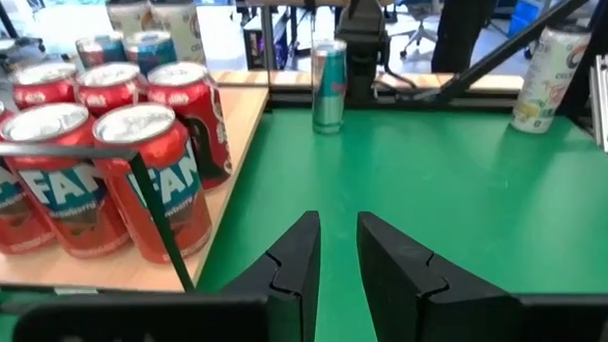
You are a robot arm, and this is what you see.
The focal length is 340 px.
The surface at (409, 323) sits 2.6 in from the camera.
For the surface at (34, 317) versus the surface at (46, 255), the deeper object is the surface at (46, 255).
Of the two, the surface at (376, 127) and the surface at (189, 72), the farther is the surface at (376, 127).
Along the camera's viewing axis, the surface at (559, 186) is 17.6 in out.
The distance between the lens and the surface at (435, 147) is 20.6 in.
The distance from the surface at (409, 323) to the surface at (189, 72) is 12.0 in.
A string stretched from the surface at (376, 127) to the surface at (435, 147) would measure 4.1 in.
